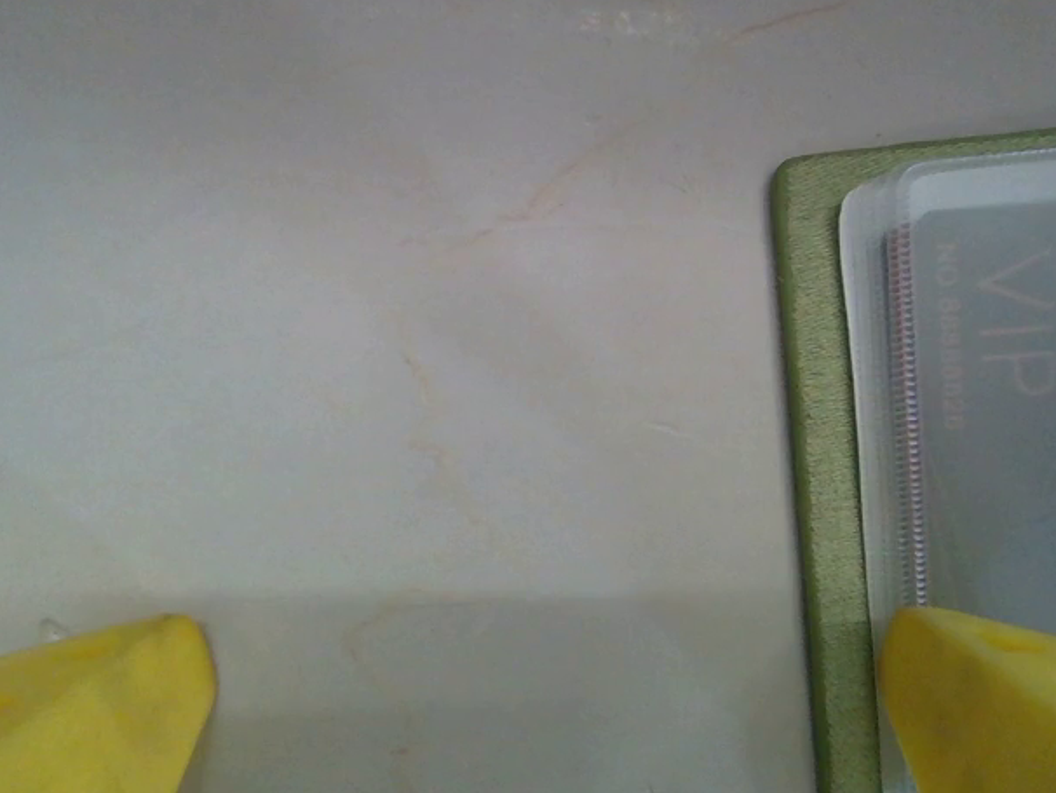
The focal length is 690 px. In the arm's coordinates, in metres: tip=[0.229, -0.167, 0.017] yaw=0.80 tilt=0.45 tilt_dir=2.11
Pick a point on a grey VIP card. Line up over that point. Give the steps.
Grey VIP card: pixel (997, 269)
Spot straight below the gripper: (535, 635)
Gap right in the picture ≈ 0.065 m
Gap up in the picture ≈ 0.051 m
Picture right, in the arm's axes = (cos(yaw), sin(yaw)) = (cos(0.80), sin(0.80)) = (0.697, 0.717)
Picture up, in the arm's axes = (-sin(yaw), cos(yaw)) = (-0.717, 0.697)
Move = gap right · picture right + gap up · picture up = 0.065 · (0.697, 0.717) + 0.051 · (-0.717, 0.697) = (0.009, 0.082) m
New position = tip + move = (0.229, -0.167) + (0.009, 0.082) = (0.238, -0.085) m
Length of the move = √(0.009² + 0.082²) = 0.082 m
Already lined up (within 0.02 m)? 0.082 ≥ 0.02, so no
